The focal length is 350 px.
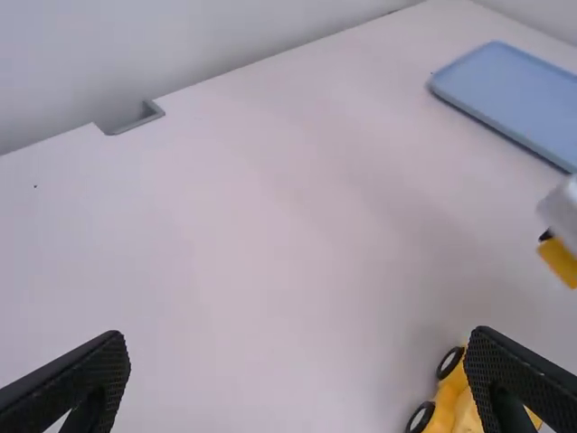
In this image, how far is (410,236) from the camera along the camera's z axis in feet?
1.077

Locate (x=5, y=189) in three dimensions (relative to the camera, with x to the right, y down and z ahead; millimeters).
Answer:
(-235, -23, 297)

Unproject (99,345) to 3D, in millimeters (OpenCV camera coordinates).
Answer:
(-44, 30, 83)

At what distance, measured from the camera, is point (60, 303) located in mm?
245

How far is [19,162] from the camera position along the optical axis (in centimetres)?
31.6

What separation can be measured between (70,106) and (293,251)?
0.272 m

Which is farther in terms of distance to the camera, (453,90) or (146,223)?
(453,90)

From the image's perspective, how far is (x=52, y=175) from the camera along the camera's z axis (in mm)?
313

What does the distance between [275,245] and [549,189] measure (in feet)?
1.108

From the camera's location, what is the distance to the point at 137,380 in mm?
222

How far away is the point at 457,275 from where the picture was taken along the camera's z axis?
1.010ft

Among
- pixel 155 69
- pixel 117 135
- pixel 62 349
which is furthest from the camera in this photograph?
pixel 155 69

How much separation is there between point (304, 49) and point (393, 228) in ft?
1.083

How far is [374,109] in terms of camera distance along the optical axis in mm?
449

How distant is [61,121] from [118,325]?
0.782 ft

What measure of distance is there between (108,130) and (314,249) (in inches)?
9.43

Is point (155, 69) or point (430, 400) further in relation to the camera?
point (155, 69)

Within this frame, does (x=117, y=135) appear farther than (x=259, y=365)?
Yes

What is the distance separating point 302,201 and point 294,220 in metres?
0.025

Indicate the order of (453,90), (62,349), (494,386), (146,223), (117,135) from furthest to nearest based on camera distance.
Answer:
(453,90), (117,135), (146,223), (62,349), (494,386)

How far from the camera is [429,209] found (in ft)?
1.160

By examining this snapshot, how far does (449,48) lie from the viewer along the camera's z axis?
1.977 ft

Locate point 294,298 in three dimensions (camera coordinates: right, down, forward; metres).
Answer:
(0.005, 0.064, 0.272)
